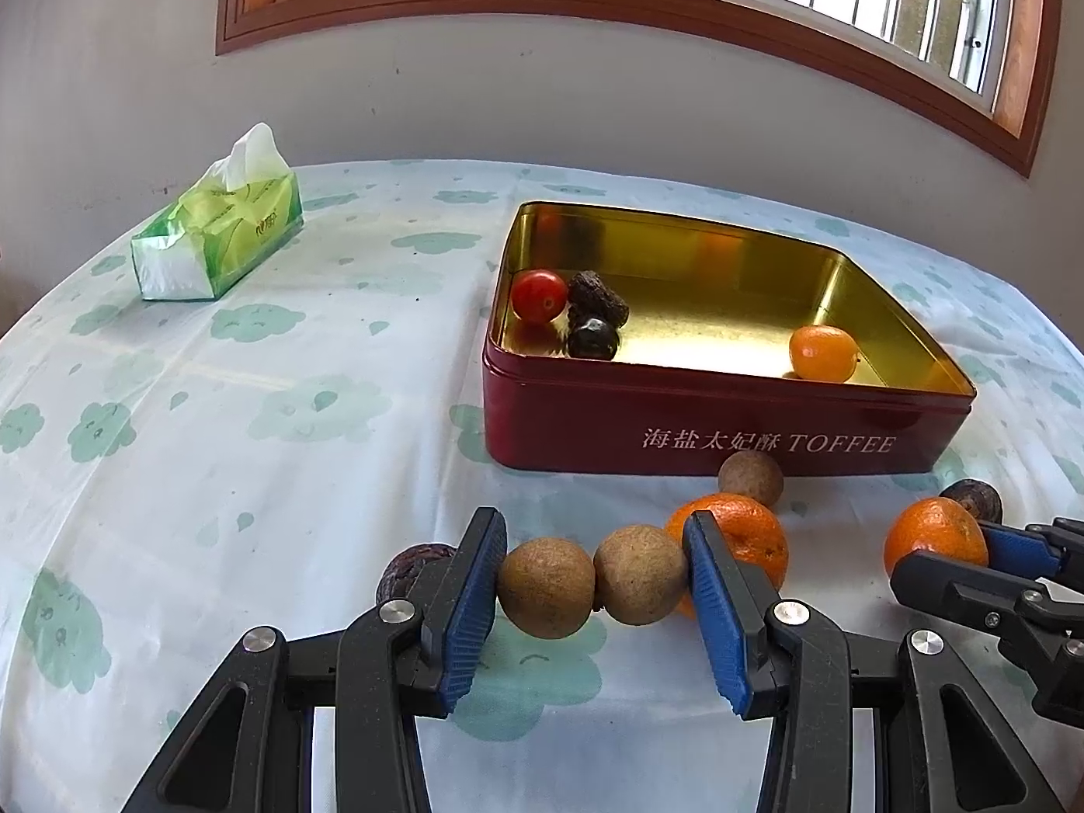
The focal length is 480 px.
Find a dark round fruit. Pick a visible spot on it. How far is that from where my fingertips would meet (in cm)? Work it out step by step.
Where the fingertips would meet: pixel (591, 520), depth ~ 13.1 cm
Dark round fruit: pixel (596, 342), depth ~ 22.5 cm
Forward = object depth - fingertip depth = 22.5 - 13.1 = 9.4 cm
Right of the fingertips ~ 0.2 cm
Down from the fingertips ~ -6.0 cm
Total distance = sqrt(forward**2 + right**2 + down**2) = sqrt(9.4**2 + 0.2**2 + (-6.0)**2) = 11.2 cm
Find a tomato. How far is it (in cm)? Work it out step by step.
Location: (540, 296)
Edges: (538, 269), (538, 322)
Size in pixels = 322 - 269 = 53 px
True size ~ 2.8 cm
Distance from the camera = focal length * true size / size in pixels = 480 * 2.8 / 53 = 25.4 cm
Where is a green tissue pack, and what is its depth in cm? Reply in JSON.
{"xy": [242, 208], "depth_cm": 26.0}
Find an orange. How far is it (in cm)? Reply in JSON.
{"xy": [932, 523], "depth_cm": 12.3}
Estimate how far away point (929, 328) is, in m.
0.355
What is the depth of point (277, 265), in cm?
29.1
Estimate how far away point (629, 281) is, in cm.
31.8
